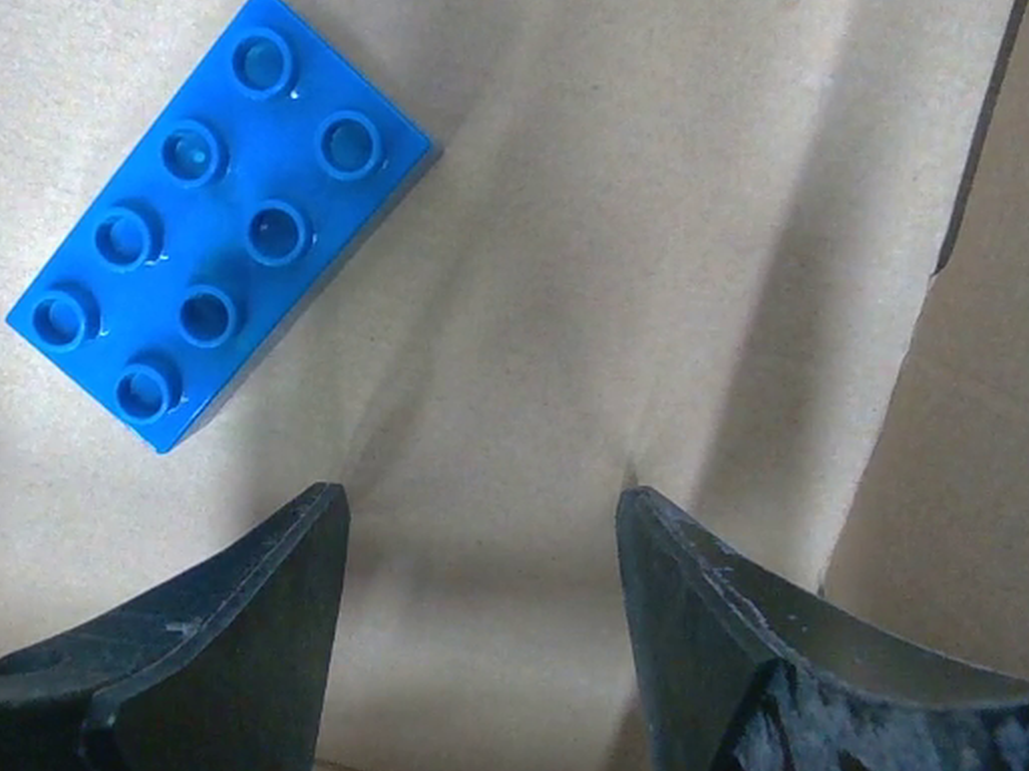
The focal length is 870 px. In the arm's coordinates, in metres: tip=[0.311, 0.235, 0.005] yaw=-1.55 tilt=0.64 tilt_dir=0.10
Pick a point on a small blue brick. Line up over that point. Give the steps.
Small blue brick: pixel (279, 155)
Spot straight below the gripper: (483, 499)
Offset right in the image ≈ -0.028 m
Offset up in the image ≈ 0.058 m
Image right, in the arm's axes = (cos(yaw), sin(yaw)) = (cos(-1.55), sin(-1.55)) = (0.021, -1.000)
Image up, in the arm's axes = (-sin(yaw), cos(yaw)) = (1.000, 0.021)
Move = offset right * image right + offset up * image up = -0.028 * (0.021, -1.000) + 0.058 * (1.000, 0.021) = (0.057, 0.029) m
New position = tip + move = (0.311, 0.235) + (0.057, 0.029) = (0.368, 0.264) m
Distance to move = sqrt(0.057^2 + 0.029^2) = 0.064 m
Lined up before the move (within 0.02 m)? 0.064 >= 0.02, so no
